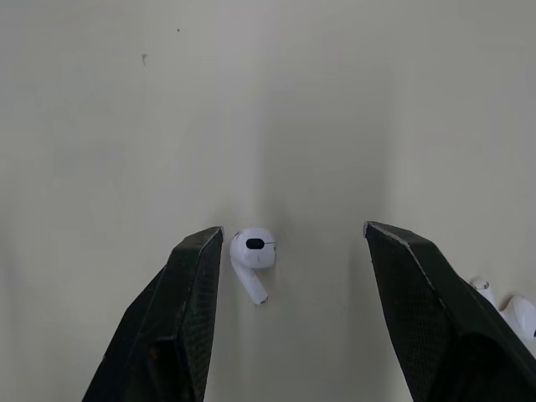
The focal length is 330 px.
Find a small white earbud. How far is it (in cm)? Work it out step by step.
Position in the image: (252, 251)
Edges: (252, 228), (252, 300)
Apparent size = 300 - 228 = 72 px
Real size ~ 2.7 cm
Distance from the camera = focal length * real size / apparent size = 330 * 2.7 / 72 = 12.4 cm
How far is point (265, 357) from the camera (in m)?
0.128
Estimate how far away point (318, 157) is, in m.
0.120
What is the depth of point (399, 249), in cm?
7.9
